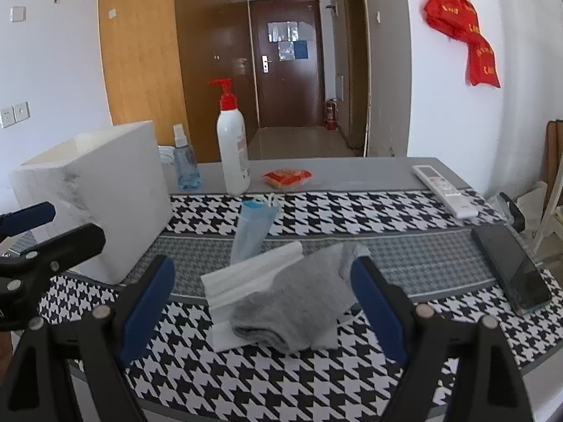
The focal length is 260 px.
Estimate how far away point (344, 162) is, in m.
0.546
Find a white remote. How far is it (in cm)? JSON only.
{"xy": [461, 207], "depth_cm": 31.2}
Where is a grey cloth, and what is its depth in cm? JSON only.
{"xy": [304, 302], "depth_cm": 21.2}
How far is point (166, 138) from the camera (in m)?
1.517
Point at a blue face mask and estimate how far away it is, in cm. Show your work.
Position in the image: (257, 216)
Edge pixels: (236, 229), (266, 235)
Size in the image = √((266 − 236)² + (235 − 229)²) = 31 px
Physical size ≈ 3.2 cm
Depth = focal length × physical size ÷ size in the image = 260 × 3.2 ÷ 31 = 26.8 cm
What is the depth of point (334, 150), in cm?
281.0
